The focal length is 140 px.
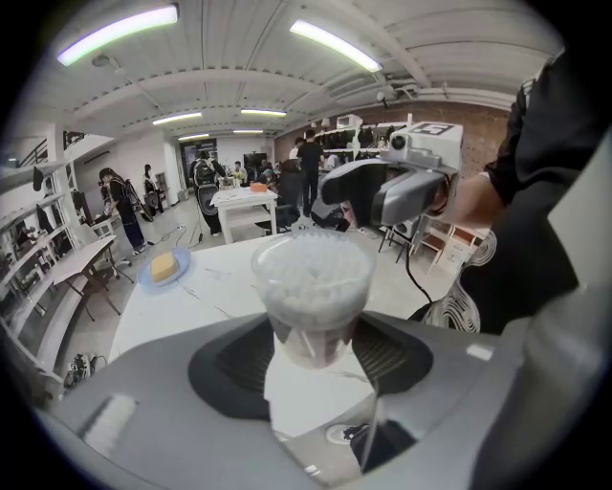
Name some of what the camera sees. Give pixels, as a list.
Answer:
- cotton swab container (312, 288)

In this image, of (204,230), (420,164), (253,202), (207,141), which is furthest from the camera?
(207,141)

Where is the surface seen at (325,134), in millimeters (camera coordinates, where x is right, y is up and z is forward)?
(414, 2529, 2844)

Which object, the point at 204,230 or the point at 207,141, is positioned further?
the point at 207,141

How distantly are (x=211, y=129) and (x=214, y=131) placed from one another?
14.9 cm

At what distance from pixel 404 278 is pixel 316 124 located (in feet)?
12.870

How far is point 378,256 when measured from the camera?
6.287 ft

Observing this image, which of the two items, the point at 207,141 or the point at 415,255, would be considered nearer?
the point at 415,255

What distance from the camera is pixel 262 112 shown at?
2901 millimetres

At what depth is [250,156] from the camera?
15.956 feet

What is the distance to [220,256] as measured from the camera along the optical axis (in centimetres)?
55.5

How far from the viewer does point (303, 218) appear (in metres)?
3.017

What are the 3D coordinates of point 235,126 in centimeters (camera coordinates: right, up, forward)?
(-280.2, 457.0, 434.5)

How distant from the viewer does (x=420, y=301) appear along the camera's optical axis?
1.231 m

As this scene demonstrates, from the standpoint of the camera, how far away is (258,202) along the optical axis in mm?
1355

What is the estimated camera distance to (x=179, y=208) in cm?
377.7

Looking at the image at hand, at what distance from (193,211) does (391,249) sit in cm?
495.9

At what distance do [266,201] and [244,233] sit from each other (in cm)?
110.1
